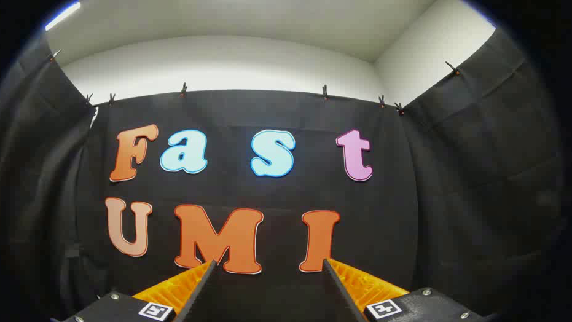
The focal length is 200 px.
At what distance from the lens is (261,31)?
98.13 inches

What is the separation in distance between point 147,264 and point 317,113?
1.130 m

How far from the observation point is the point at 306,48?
2746 millimetres

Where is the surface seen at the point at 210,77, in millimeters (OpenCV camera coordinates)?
(-874, -1168, 2110)

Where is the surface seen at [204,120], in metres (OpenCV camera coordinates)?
(-0.370, -0.223, 0.858)

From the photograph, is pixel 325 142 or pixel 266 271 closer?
pixel 266 271

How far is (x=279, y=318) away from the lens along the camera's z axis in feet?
1.910

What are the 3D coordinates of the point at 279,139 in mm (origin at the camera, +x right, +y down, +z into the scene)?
(-25, -102, 836)

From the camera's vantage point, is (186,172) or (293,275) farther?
(186,172)

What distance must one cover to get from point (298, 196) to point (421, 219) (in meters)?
0.651

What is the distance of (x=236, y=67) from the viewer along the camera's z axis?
226.4cm

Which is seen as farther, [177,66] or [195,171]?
[177,66]

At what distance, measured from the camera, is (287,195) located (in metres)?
0.761

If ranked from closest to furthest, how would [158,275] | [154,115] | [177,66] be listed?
[158,275] → [154,115] → [177,66]

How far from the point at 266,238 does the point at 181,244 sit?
345 millimetres

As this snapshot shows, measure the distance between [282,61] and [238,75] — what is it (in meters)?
0.715

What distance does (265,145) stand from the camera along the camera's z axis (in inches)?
32.26

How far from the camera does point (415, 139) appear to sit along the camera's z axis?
966mm

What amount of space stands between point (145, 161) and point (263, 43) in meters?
2.741

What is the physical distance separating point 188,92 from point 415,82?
9.150ft

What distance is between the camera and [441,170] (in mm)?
795

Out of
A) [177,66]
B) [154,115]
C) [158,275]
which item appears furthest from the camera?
[177,66]

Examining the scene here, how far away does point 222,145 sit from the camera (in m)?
0.806
